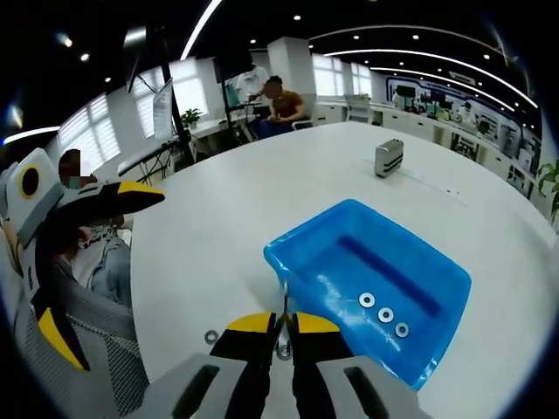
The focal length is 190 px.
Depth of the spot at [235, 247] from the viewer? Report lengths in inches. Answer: About 9.6 in.
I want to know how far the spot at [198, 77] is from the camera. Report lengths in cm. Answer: About 276.7 cm.
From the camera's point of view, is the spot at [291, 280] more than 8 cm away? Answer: Yes.
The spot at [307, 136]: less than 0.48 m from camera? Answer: No.
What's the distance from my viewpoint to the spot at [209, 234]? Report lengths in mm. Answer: About 271 mm.
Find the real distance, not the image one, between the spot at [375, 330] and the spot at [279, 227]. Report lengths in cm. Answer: About 18.4 cm.
